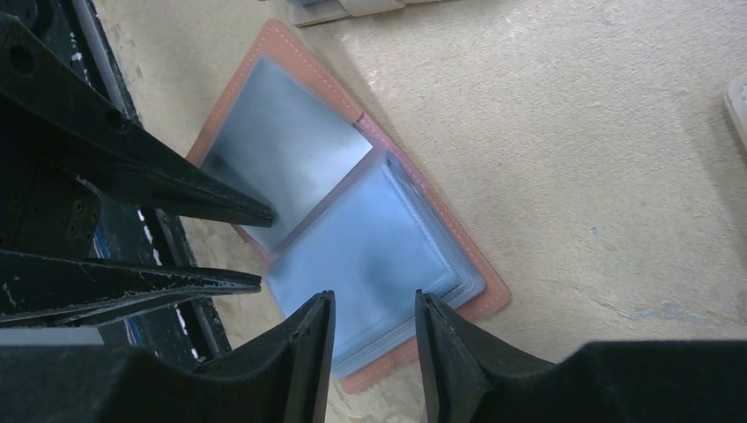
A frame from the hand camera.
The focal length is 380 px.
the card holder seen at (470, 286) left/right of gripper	Right
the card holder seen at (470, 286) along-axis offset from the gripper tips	0.8 cm
